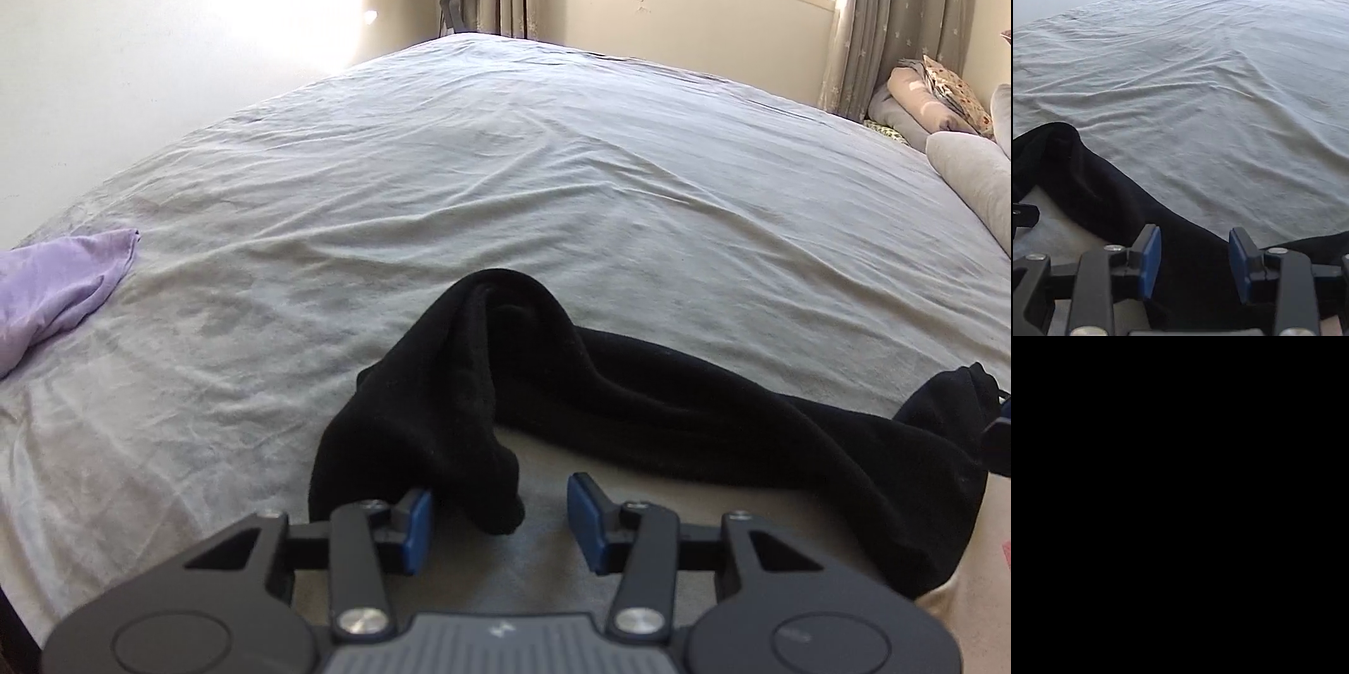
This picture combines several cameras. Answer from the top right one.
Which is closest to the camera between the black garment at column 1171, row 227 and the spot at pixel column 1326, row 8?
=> black garment at column 1171, row 227
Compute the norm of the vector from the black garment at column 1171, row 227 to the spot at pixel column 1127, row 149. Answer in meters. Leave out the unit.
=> 0.148
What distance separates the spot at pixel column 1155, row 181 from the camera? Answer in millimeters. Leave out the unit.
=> 331
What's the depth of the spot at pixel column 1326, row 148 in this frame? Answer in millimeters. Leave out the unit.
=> 342
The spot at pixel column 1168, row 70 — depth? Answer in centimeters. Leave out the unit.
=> 53.3
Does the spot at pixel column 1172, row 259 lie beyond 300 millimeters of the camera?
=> no
